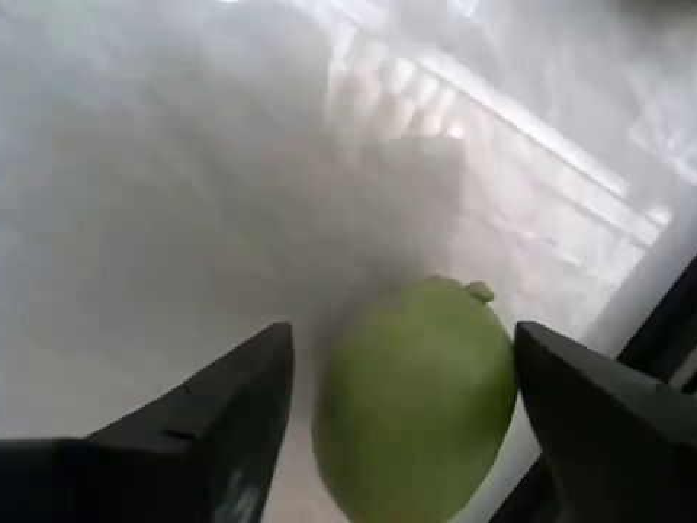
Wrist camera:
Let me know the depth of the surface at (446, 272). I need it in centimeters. 13.1 cm
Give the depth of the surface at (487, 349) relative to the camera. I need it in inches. 3.8 in
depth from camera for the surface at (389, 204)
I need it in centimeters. 12.0 cm
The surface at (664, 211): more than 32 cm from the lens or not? no
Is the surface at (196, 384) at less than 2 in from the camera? no
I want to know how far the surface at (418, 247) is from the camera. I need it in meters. 0.127 m
